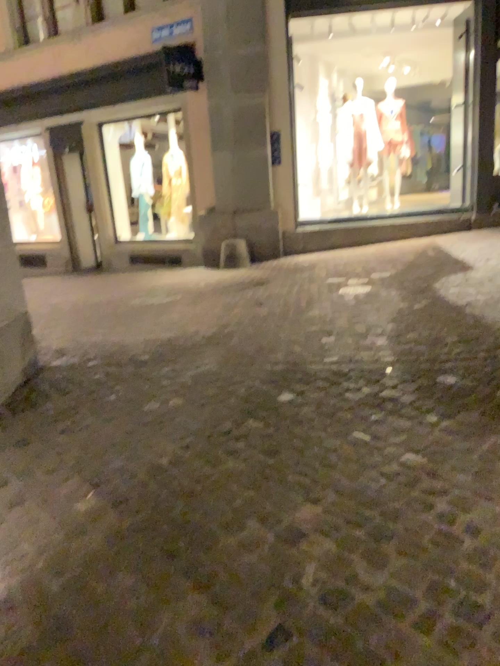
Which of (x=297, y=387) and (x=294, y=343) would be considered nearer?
(x=297, y=387)

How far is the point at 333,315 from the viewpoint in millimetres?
4207

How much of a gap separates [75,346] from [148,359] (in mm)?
722

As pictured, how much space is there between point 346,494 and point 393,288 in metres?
2.85

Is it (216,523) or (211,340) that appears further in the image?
(211,340)

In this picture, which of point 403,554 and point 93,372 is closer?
point 403,554

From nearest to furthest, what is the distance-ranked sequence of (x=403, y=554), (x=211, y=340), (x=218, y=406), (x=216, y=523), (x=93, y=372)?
(x=403, y=554), (x=216, y=523), (x=218, y=406), (x=93, y=372), (x=211, y=340)

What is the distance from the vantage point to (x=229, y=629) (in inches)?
62.2

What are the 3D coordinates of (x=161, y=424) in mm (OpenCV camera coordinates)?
(-441, 496, 2809)

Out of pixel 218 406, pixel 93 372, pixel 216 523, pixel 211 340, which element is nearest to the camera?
pixel 216 523

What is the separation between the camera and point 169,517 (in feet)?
6.79

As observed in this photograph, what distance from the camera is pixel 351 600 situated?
1.58 metres

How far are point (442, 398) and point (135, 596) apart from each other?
1672mm

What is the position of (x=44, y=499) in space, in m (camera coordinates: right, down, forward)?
(-0.85, 0.73, 2.33)

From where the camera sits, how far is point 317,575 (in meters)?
1.69

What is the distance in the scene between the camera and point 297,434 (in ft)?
8.25

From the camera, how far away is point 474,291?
4207 mm

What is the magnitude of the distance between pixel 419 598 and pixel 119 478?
4.33ft

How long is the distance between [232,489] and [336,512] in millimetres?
433

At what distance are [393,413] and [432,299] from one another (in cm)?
185

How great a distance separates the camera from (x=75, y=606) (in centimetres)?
175

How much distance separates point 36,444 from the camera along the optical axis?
2814 mm

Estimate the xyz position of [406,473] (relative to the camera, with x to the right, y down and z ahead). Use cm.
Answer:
(60, 56, 211)
